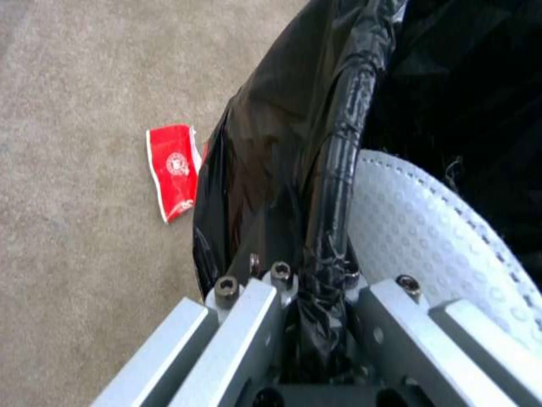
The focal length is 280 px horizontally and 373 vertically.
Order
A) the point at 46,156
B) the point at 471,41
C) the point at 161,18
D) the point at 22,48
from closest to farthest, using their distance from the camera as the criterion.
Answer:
the point at 471,41 → the point at 46,156 → the point at 22,48 → the point at 161,18

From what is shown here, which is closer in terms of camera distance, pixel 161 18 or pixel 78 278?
pixel 78 278

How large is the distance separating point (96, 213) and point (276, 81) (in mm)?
486

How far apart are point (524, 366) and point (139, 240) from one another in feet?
1.742

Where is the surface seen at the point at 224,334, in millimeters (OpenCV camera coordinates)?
(-12, 26, 71)

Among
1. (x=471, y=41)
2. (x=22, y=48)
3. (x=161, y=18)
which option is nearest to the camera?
(x=471, y=41)

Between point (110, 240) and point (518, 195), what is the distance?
53.9 cm

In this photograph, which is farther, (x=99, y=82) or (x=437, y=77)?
(x=99, y=82)

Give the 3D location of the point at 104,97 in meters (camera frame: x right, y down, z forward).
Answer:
(-0.356, -0.166, 0.590)

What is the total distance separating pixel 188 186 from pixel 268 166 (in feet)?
1.484

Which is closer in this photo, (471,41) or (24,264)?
(471,41)

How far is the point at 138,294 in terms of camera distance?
0.466 meters

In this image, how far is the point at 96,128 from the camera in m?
0.554

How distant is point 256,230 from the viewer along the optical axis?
0.113 metres

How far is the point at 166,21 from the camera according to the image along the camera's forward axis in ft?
2.516

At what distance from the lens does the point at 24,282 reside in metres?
0.412

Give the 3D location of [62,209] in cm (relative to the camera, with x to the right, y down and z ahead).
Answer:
(-35.7, 1.1, 47.1)

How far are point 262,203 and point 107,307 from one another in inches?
17.04

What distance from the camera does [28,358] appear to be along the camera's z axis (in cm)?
38.0

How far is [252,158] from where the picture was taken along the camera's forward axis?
0.127 meters

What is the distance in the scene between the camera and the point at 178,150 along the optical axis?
566mm

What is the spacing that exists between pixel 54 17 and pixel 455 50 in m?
0.789

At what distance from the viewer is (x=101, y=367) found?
408 millimetres
